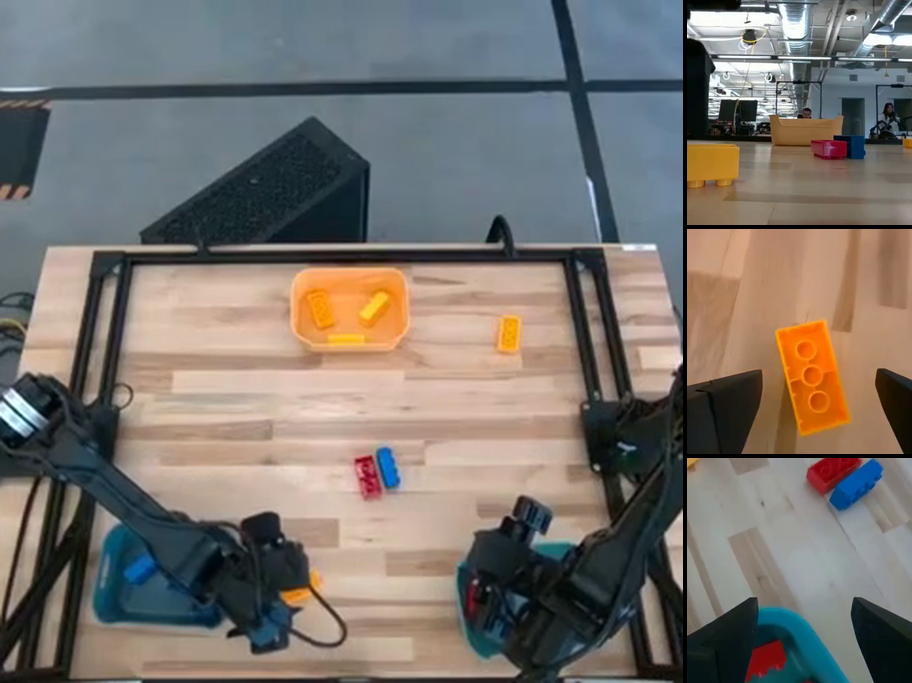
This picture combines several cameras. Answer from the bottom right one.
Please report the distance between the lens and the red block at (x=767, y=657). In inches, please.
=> 7.3 inches
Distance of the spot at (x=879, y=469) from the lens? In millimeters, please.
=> 257 millimeters
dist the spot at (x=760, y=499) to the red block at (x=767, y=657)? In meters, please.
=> 0.180 meters
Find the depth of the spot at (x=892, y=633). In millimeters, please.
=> 73 millimeters
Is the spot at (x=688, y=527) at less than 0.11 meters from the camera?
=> No
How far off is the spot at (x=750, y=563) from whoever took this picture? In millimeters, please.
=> 233 millimeters
